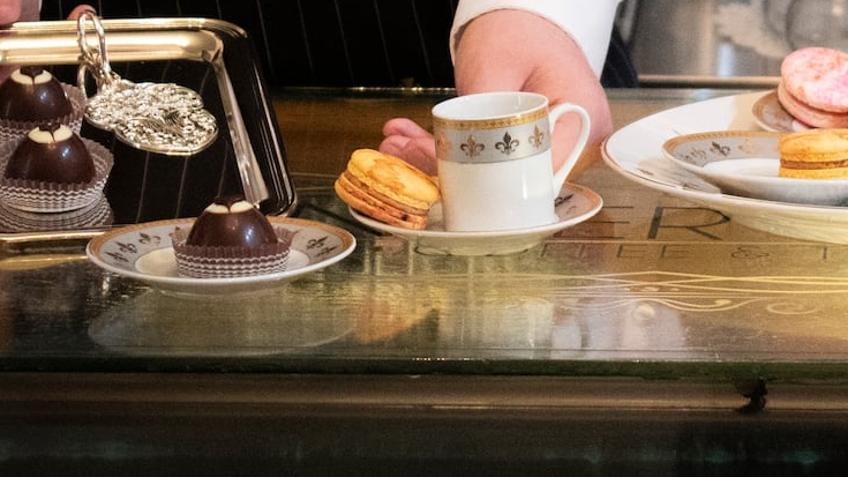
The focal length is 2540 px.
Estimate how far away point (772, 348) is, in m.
1.053
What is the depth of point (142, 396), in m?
1.056
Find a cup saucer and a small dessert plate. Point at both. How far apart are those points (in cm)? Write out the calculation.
Cup saucer: pixel (492, 239), depth: about 118.8 cm
Small dessert plate: pixel (162, 258), depth: about 116.7 cm
Difference across the image: about 15.0 cm
Depth difference = 118.8 - 116.7 = 2.1 cm
Distance = sqrt(difference across the image^2 + depth difference^2) = sqrt(15.0^2 + 2.1^2) = 15.1 cm
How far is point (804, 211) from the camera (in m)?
1.181
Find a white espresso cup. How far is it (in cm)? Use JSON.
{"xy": [501, 159], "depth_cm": 119.3}
